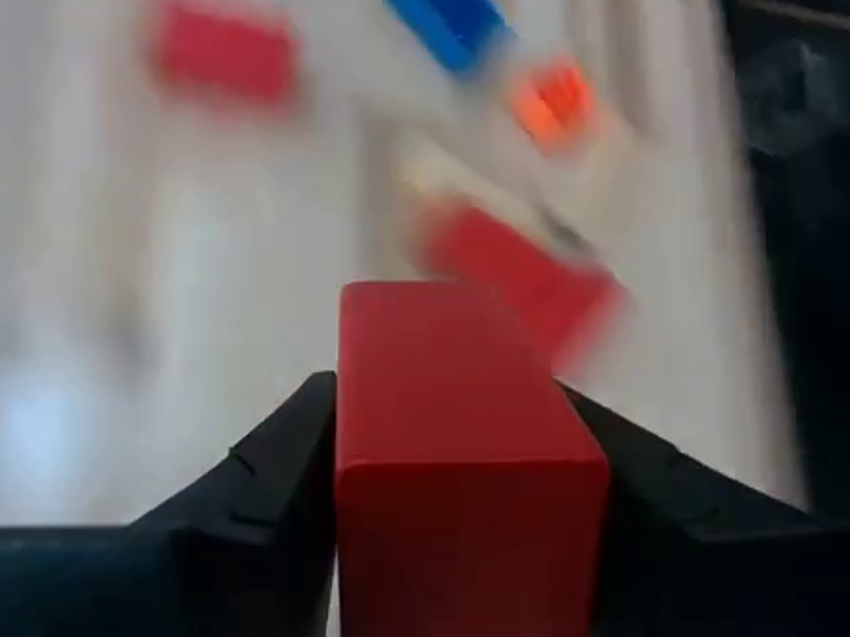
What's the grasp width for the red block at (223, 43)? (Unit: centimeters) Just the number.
3.5

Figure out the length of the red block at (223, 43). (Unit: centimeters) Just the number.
5.7

